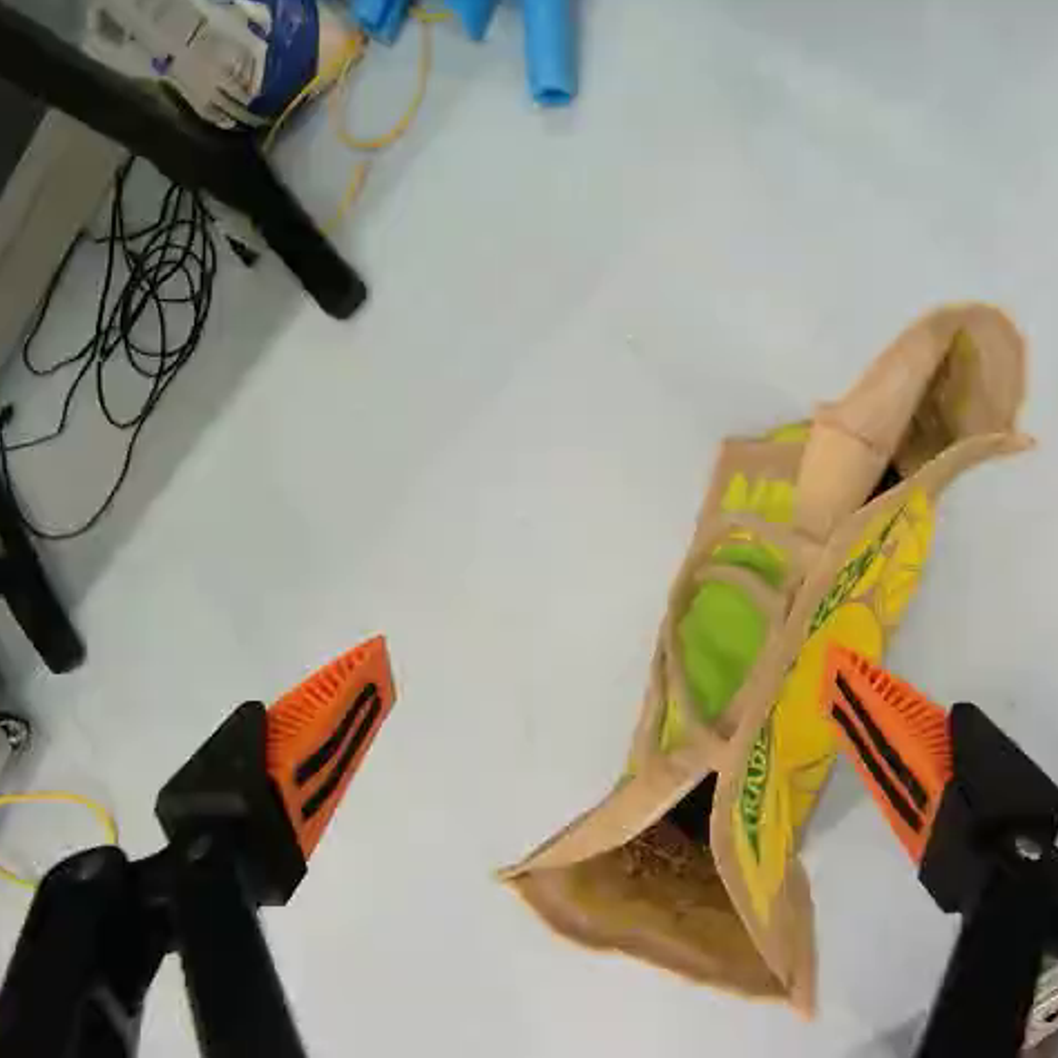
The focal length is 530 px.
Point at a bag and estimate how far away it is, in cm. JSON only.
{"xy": [679, 873], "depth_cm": 46.0}
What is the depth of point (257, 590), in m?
0.830
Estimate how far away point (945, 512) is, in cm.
54.4
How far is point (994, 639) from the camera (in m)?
0.536
